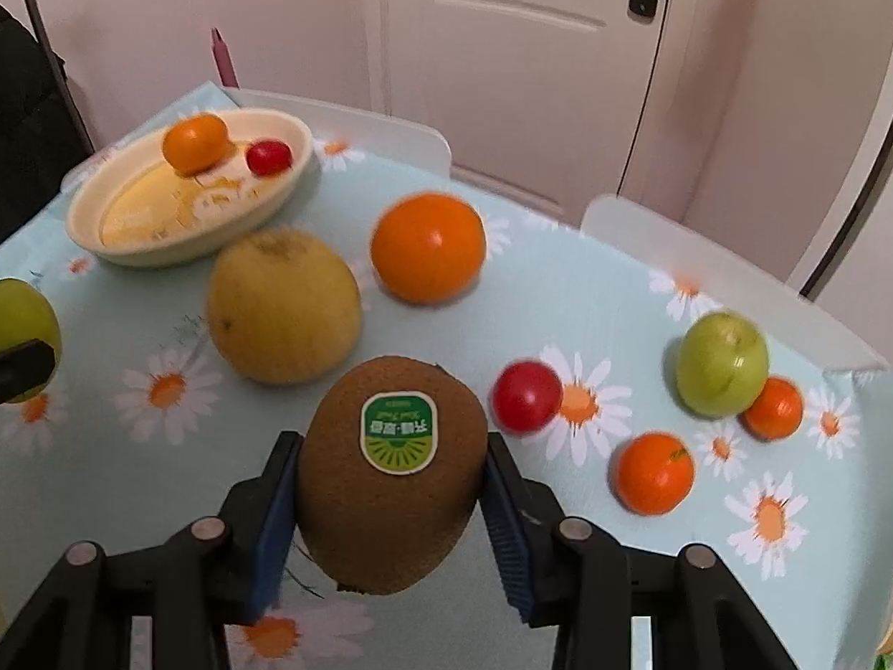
Prompt: If you ran np.flipud on the photo, which side would the green apple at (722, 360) appear on, right or left? Answer in JSON.
Response: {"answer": "right"}

Prompt: Using pixel coordinates with the origin at the top-left corner, does the red tomato at (527, 389) have a smaller x value than the green apple? Answer in JSON.
Response: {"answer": "yes"}

Prompt: If the gripper traveled in a straight line from the camera to each object, which trip would be longer, the brown kiwi or the green apple? Answer in JSON.
Response: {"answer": "the green apple"}

Prompt: If the photo were rotated 90 degrees clockwise, which would be further left: the brown kiwi or the fruit at (428, 244)? Answer in JSON.
Response: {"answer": "the brown kiwi"}

Prompt: If this photo were rotated 180 degrees, which would then sit nearer the top edge, the brown kiwi or the red tomato at (527, 389)? Answer in JSON.
Response: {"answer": "the brown kiwi"}

Prompt: In the camera image, which one lacks the other on its right side: the red tomato at (527, 389) or the brown kiwi? Answer in JSON.
Response: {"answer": "the red tomato"}

